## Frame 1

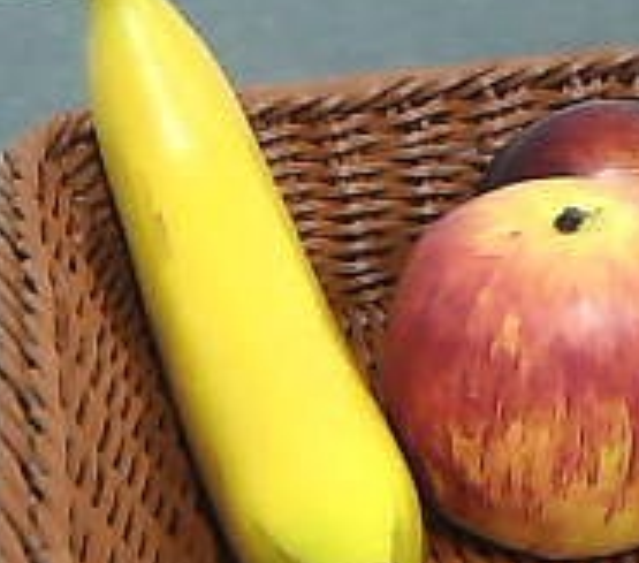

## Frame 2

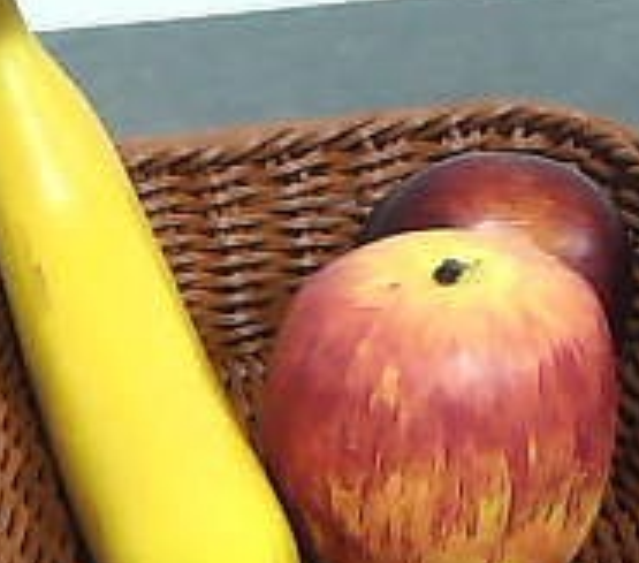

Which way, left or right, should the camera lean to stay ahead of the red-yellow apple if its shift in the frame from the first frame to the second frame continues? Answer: left
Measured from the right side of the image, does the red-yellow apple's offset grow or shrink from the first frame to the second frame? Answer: grow
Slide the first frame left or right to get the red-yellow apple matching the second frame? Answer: left
